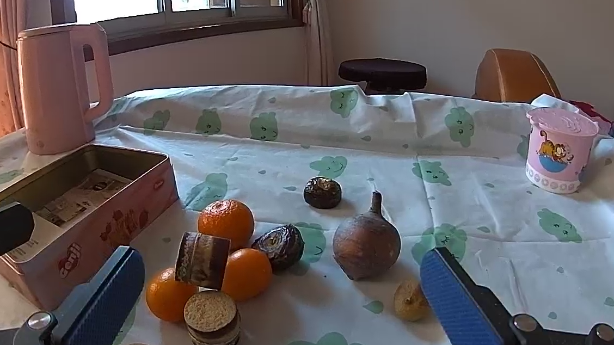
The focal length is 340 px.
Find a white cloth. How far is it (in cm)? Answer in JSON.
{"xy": [523, 268], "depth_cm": 21.0}
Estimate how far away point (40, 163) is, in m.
0.43
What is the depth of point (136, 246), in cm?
26.9
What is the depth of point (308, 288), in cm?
22.4
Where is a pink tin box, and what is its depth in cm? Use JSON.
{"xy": [98, 235], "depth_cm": 23.9}
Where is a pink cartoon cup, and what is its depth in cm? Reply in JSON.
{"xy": [559, 151], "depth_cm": 28.6}
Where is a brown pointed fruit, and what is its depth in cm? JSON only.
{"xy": [366, 247], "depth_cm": 21.4}
